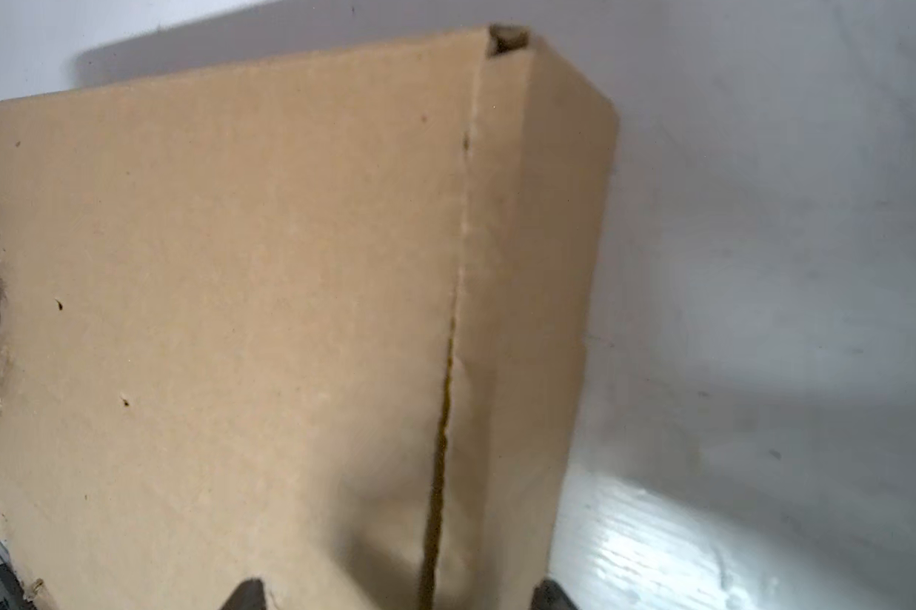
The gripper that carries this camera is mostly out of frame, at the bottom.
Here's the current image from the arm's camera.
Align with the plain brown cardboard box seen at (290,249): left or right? left
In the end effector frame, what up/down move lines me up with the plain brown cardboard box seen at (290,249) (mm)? 53 up
